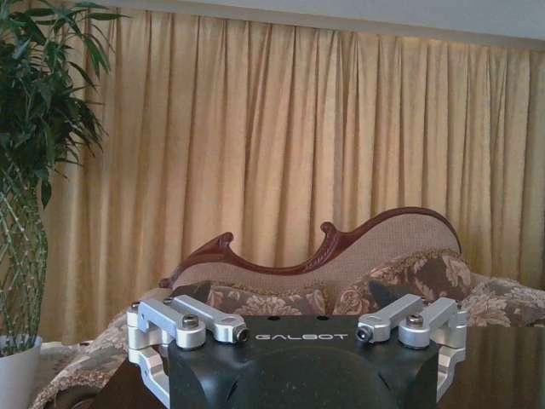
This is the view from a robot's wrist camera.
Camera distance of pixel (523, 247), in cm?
258 cm

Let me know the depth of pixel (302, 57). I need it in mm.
2374 mm

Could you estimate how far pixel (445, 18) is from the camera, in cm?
207 cm

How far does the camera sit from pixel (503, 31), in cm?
219 cm

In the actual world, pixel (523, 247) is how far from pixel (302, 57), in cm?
222 cm

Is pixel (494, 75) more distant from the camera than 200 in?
no

